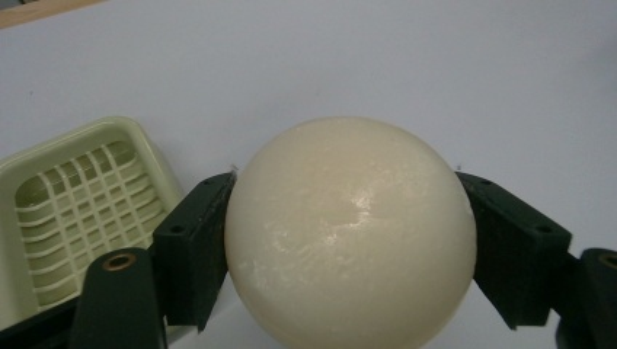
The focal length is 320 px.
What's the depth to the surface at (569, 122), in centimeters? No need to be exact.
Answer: 24 centimeters or so.
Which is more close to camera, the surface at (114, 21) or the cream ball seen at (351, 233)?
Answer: The nearer one is the cream ball seen at (351, 233).
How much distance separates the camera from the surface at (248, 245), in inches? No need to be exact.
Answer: Approximately 3 inches.
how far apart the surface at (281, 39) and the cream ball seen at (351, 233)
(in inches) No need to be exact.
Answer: Best guess: 10 inches.
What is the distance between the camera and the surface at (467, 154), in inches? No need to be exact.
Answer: It's roughly 9 inches from the lens.
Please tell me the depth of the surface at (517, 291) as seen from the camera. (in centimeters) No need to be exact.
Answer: Estimated at 7 centimeters.
